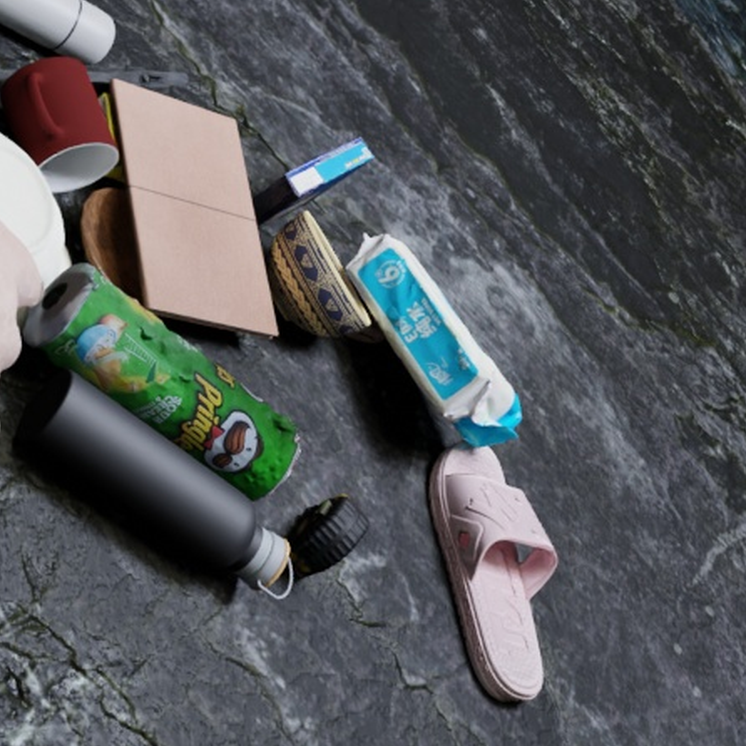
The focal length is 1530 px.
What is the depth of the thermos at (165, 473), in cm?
107.9
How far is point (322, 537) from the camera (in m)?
1.149
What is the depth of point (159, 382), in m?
1.073
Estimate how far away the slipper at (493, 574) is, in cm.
130.6
